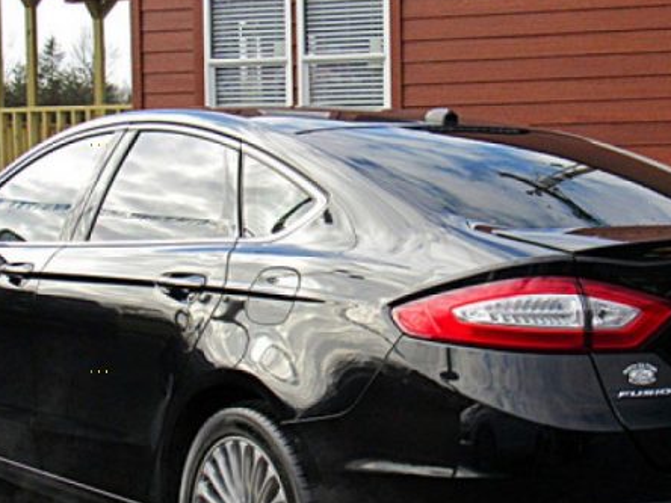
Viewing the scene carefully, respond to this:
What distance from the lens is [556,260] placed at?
308 cm

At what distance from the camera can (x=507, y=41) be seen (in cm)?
1277

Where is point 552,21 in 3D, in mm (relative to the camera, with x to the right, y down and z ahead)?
(2088, -2210, 12570)

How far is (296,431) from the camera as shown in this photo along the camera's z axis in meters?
3.39

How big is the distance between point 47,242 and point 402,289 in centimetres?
194

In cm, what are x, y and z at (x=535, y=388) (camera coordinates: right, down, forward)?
(46, 32, 299)

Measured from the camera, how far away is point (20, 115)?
17.2 m

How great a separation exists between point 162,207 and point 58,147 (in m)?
0.89

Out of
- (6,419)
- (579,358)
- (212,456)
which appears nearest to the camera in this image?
(579,358)

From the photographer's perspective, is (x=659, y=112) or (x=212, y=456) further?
(x=659, y=112)

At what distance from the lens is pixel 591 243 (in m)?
3.17

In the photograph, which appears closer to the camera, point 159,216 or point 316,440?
point 316,440

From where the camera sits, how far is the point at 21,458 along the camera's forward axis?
4724mm

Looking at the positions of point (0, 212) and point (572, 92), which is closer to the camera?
point (0, 212)

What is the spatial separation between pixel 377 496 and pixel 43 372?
1794mm

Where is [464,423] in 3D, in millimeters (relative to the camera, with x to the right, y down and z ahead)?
(302, 402, 3029)

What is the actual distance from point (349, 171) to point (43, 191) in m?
1.71

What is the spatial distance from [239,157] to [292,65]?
9.99 m

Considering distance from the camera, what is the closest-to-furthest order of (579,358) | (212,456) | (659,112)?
(579,358), (212,456), (659,112)

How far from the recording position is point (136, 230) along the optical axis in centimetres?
436

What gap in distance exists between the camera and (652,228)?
3.42 m

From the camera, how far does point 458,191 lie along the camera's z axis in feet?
12.0

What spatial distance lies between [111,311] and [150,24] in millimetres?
10740
